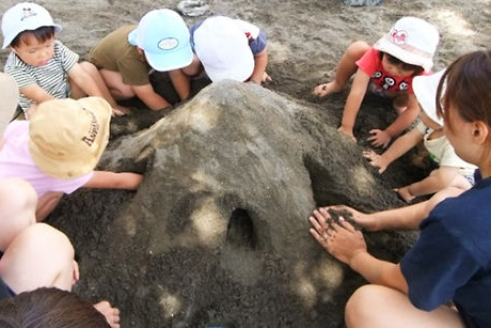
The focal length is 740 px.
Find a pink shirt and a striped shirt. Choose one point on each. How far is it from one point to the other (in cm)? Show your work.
Pink shirt: pixel (26, 165), depth ≈ 214.4 cm
Striped shirt: pixel (43, 74), depth ≈ 280.5 cm
Difference across the image ≈ 34.4 cm
Depth difference = 280.5 - 214.4 = 66.1 cm
Total distance = √(difference across the image² + depth difference²) = √(34.4² + 66.1²) = 74.5 cm
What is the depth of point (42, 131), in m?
2.01
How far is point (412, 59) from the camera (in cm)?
250.6
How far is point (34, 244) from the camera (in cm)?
190.0
